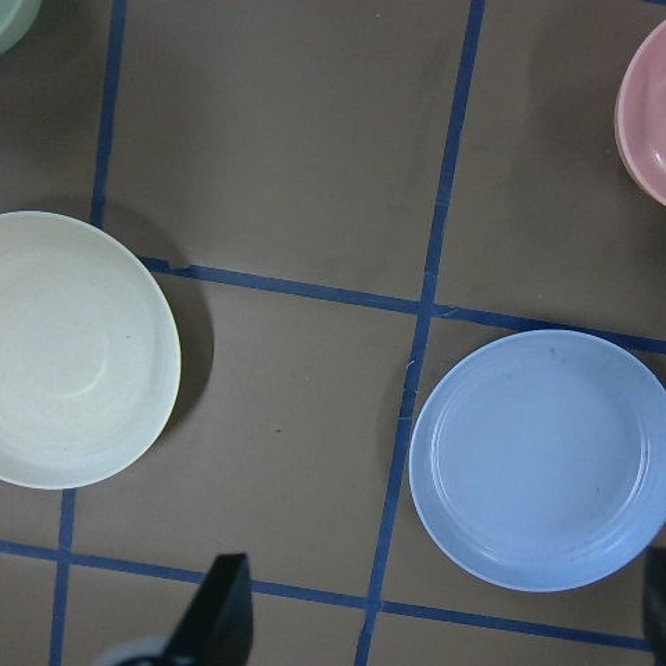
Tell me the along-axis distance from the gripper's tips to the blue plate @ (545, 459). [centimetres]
around 32.9 cm

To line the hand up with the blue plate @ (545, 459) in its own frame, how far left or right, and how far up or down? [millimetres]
102 mm to the right, 76 mm down

